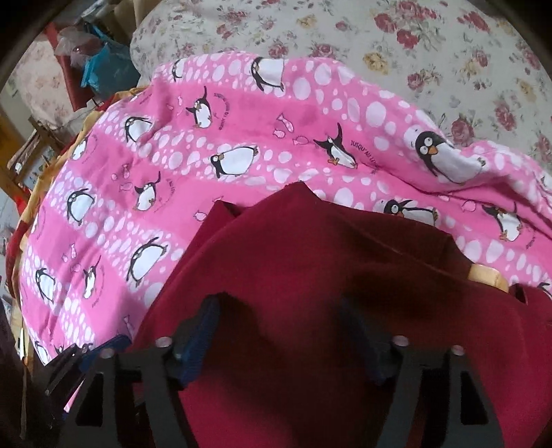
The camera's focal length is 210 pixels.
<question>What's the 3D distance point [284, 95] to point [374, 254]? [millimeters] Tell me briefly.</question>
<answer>As the crow flies, point [284, 95] to point [374, 254] is 176 mm.</answer>
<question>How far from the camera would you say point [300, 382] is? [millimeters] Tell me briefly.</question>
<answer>From the lens, point [300, 382] is about 86 mm away.</answer>
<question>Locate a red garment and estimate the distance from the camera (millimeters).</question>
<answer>[310, 258], 114 mm</answer>
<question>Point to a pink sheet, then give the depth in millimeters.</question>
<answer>[241, 138], 226 mm</answer>
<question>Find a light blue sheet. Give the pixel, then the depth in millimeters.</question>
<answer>I can't see the light blue sheet here.</answer>
